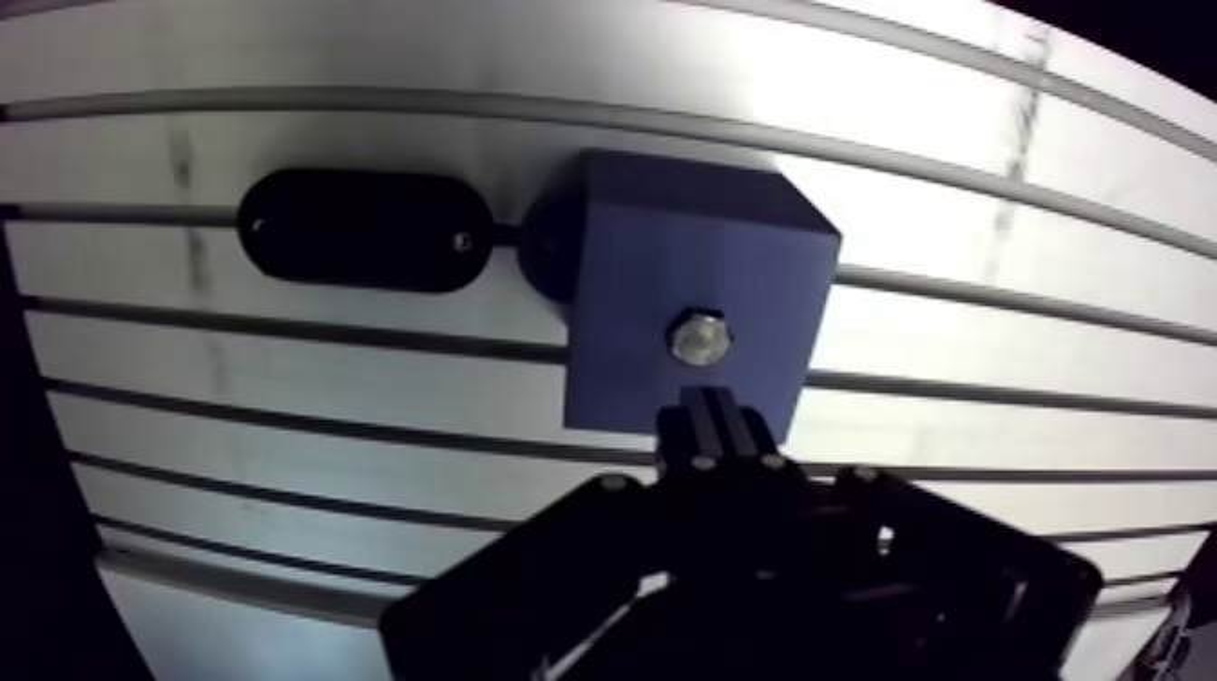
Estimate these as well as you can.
Question: If the goal is to get the black oval holder seen at (363, 229) nearer the photo's vertical midline, should I tap its right or left side?
Answer: Left

Question: To get the black oval holder seen at (363, 229) out of the picture by the shortest sideways route, do I slide it right or left?
Answer: Left

